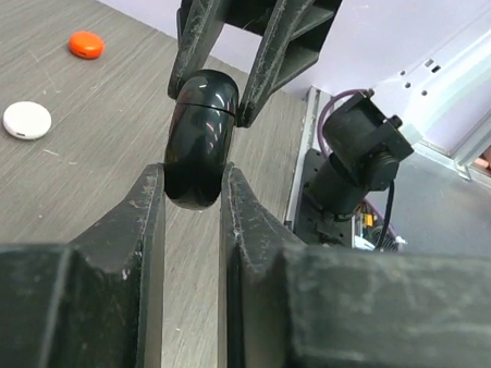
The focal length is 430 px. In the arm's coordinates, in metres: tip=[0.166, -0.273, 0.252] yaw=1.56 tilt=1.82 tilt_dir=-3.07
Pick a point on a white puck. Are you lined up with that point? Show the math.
White puck: at (26, 119)
Spot straight below the gripper: (188, 175)
Gap right in the picture ~ -0.122 m
Gap up in the picture ~ 0.267 m
Picture right, in the arm's axes = (cos(yaw), sin(yaw)) = (cos(1.56), sin(1.56)) = (0.011, 1.000)
Picture up, in the arm's axes = (-sin(yaw), cos(yaw)) = (-1.000, 0.011)
Move = gap right * picture right + gap up * picture up = -0.122 * (0.011, 1.000) + 0.267 * (-1.000, 0.011) = (-0.268, -0.119) m
Goal = tip + move = (0.166, -0.273) + (-0.268, -0.119) = (-0.102, -0.392) m
Length of the move = sqrt((-0.268)**2 + (-0.119)**2) = 0.293 m
Lined up (within 0.02 m)? 0.293 >= 0.02, so no
